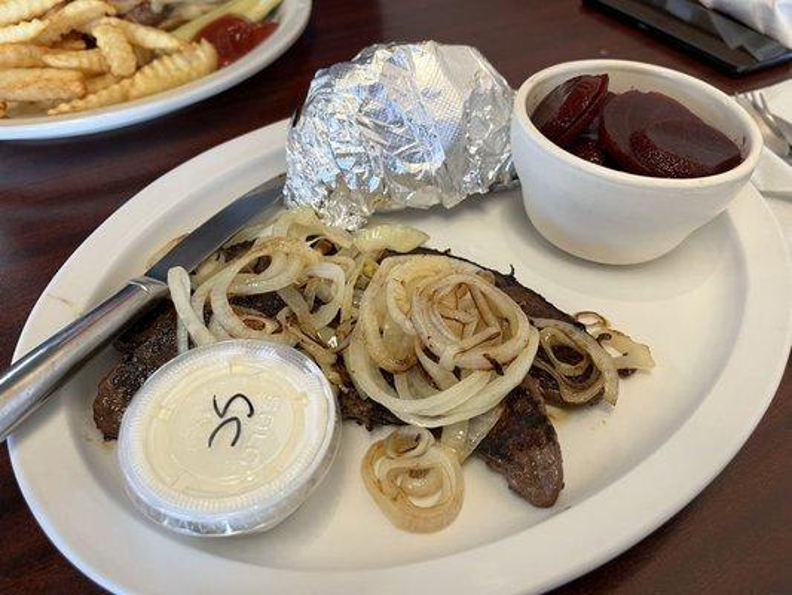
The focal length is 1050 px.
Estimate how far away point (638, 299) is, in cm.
41.6
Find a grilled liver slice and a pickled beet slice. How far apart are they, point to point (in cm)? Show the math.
Grilled liver slice: at (500, 449), depth ≈ 35.6 cm
Pickled beet slice: at (682, 149), depth ≈ 39.7 cm
Gap across the image ≈ 13.1 cm
Depth gap = 39.7 - 35.6 = 4.1 cm
Total distance = √(gap across the image² + depth gap²) = √(13.1² + 4.1²) = 13.7 cm
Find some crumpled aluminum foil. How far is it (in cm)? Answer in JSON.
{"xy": [400, 131], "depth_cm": 44.0}
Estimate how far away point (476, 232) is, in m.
0.45
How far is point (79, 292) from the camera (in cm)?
40.4
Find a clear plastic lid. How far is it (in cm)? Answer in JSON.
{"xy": [229, 438], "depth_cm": 34.3}
